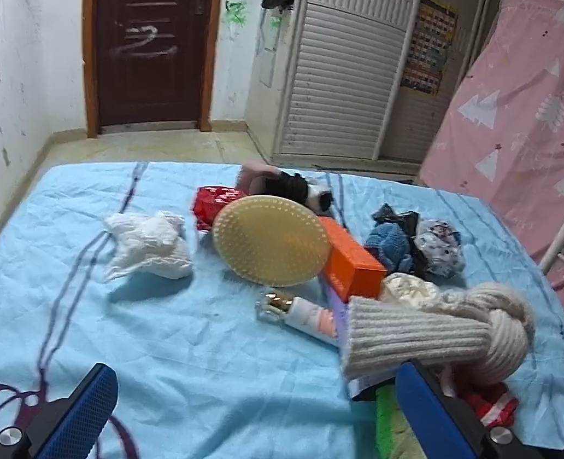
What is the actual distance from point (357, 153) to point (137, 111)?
157.1cm

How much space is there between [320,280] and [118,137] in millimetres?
2344

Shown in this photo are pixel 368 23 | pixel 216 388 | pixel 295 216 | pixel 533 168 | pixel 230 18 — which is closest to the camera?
pixel 216 388

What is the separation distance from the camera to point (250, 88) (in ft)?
7.395

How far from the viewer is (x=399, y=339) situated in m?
0.130

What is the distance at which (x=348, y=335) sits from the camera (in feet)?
0.421

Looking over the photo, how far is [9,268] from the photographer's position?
192mm

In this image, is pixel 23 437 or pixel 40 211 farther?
pixel 40 211

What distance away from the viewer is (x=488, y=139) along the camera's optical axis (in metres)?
1.334

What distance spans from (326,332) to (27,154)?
207.3cm

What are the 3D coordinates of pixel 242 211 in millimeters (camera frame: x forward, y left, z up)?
(224, 26, 12)

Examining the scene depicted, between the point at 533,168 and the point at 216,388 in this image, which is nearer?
the point at 216,388

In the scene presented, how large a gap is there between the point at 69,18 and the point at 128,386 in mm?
2384

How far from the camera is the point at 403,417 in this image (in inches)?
5.35

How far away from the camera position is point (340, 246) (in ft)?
0.708

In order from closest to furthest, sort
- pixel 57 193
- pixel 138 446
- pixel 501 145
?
pixel 138 446 → pixel 57 193 → pixel 501 145

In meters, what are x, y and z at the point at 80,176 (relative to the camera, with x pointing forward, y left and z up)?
(0.300, 0.206, 0.060)

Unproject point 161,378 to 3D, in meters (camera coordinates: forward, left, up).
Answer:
(0.156, 0.063, -0.078)

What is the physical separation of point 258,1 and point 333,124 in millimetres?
1011

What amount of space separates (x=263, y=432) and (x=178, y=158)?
79.19 inches

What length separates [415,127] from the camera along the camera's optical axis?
225.1 centimetres

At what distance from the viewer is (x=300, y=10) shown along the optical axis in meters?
1.500

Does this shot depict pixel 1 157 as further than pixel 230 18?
No
